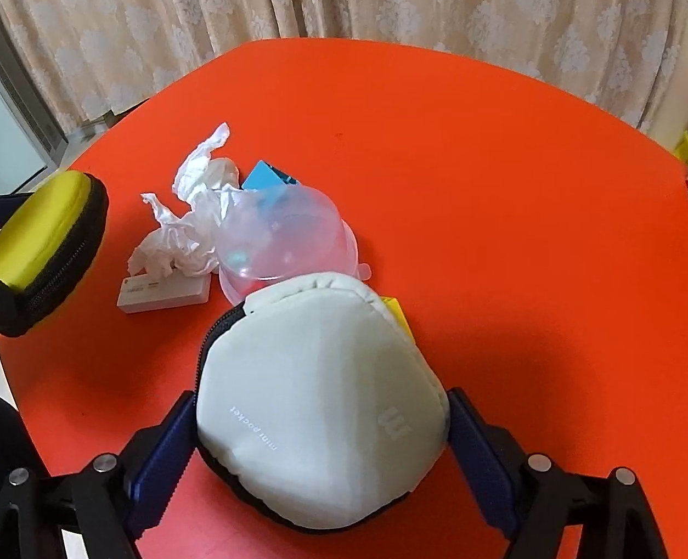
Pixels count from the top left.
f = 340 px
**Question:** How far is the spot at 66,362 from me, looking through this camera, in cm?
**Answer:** 15.0 cm.

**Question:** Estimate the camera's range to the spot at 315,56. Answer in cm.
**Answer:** 34.4 cm.

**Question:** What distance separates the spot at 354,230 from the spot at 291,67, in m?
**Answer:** 0.270 m.

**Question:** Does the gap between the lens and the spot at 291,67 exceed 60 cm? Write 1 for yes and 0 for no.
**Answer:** 0

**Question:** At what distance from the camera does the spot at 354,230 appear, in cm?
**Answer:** 18.1 cm.

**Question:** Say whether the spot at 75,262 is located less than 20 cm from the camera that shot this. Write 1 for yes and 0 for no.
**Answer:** 1

